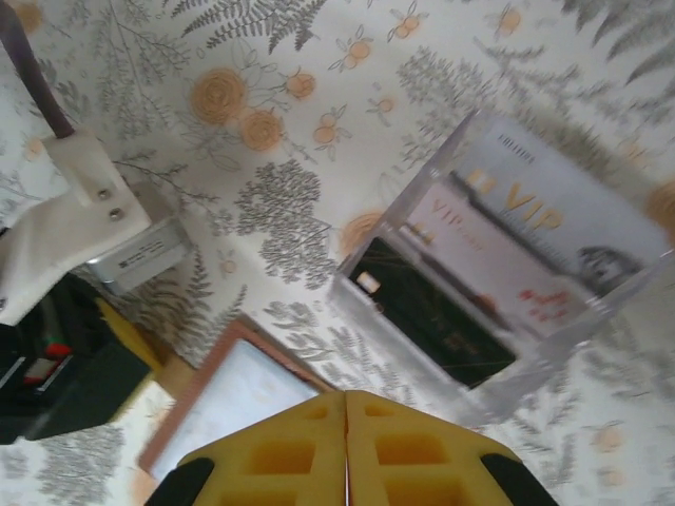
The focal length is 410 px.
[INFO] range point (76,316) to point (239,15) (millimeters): 223
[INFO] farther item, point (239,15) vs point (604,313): point (239,15)
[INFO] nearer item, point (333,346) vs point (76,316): point (76,316)
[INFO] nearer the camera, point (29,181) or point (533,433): point (533,433)
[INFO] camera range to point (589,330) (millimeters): 175
